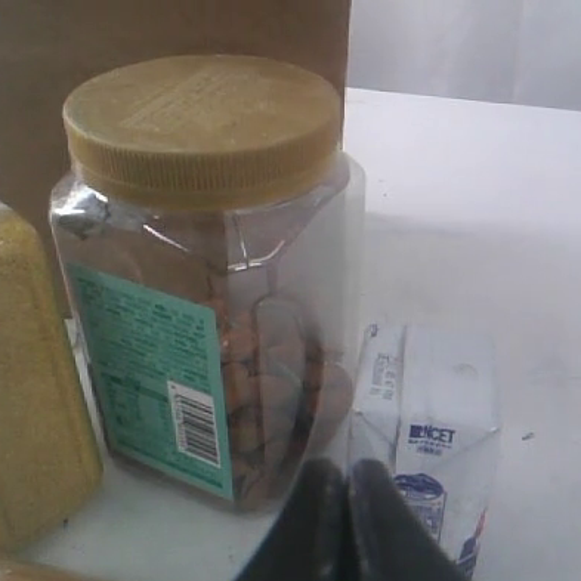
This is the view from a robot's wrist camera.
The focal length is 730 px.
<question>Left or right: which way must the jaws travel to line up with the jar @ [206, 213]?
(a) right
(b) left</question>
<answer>b</answer>
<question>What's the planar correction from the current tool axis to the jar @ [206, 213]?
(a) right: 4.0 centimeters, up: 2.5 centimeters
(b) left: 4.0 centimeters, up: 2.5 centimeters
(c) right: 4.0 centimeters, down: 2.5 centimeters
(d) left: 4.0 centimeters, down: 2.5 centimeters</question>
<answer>b</answer>
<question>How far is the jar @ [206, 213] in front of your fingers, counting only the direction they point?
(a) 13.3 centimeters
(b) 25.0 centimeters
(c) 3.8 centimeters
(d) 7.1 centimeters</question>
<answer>a</answer>
